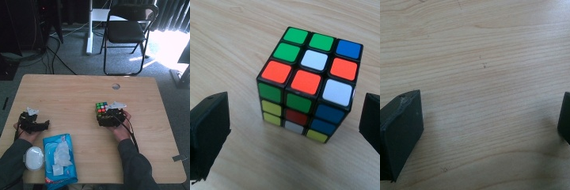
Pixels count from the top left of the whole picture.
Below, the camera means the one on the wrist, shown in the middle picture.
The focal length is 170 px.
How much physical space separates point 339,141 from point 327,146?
11 millimetres

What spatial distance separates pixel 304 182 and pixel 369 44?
0.168m

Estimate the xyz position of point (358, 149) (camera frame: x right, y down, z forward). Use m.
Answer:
(0.057, 0.042, 0.136)

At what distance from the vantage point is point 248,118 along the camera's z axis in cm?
14.7

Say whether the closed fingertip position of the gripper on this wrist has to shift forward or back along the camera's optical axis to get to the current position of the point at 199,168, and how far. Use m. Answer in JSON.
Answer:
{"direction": "back", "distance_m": 0.046}

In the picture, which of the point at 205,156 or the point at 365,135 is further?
the point at 365,135

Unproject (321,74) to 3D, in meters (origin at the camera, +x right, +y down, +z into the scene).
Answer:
(0.021, -0.012, 0.103)

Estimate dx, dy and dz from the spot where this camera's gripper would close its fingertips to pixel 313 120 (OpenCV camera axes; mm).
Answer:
(14, 10, 1)

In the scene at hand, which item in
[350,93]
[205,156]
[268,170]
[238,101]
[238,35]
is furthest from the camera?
[238,35]

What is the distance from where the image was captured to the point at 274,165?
127 millimetres

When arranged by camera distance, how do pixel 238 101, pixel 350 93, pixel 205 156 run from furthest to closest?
pixel 238 101, pixel 350 93, pixel 205 156

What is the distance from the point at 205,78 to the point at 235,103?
0.045 meters

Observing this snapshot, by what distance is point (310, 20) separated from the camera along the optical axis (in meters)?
0.227

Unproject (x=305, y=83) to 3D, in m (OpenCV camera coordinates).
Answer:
(0.012, -0.007, 0.099)

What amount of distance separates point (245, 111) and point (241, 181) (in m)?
0.056

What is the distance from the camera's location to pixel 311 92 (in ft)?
0.315

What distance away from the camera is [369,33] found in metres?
0.214

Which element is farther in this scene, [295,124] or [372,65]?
[372,65]

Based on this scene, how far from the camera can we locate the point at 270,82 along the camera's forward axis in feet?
0.327

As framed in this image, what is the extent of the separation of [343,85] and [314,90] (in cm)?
1.7

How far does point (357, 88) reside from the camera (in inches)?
6.61

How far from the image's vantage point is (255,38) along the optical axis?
0.671 feet

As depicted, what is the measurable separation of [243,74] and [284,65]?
8.0cm

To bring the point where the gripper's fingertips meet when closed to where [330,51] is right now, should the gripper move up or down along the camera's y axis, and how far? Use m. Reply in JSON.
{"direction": "up", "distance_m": 0.035}

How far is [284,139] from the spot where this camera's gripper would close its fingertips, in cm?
3.9

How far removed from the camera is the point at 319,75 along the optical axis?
10.3 cm
